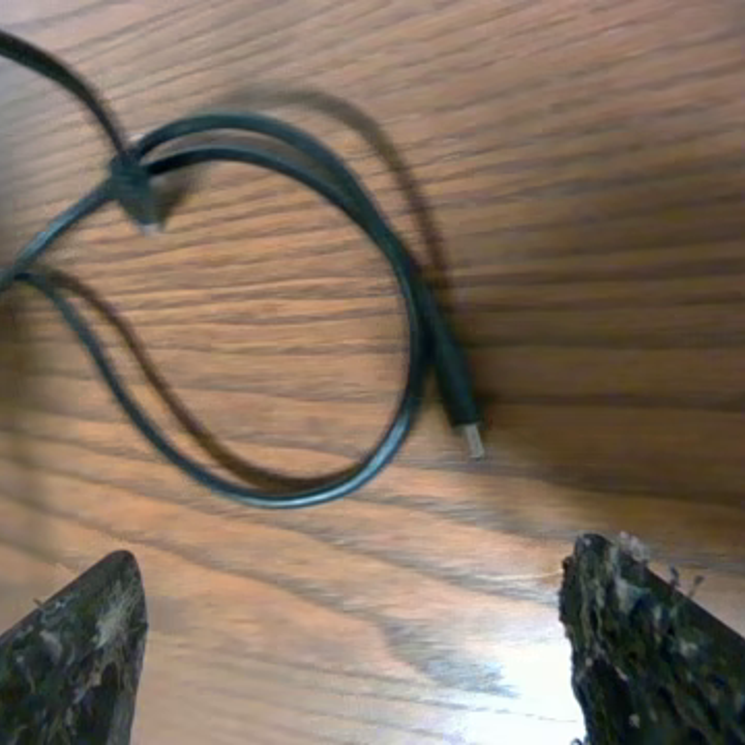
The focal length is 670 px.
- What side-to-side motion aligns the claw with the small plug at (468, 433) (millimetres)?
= 29 to the right
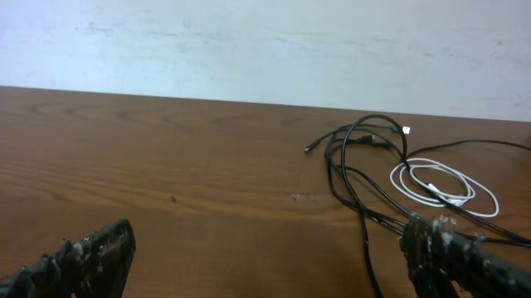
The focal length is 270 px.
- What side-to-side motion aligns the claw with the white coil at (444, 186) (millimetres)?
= 258 to the right
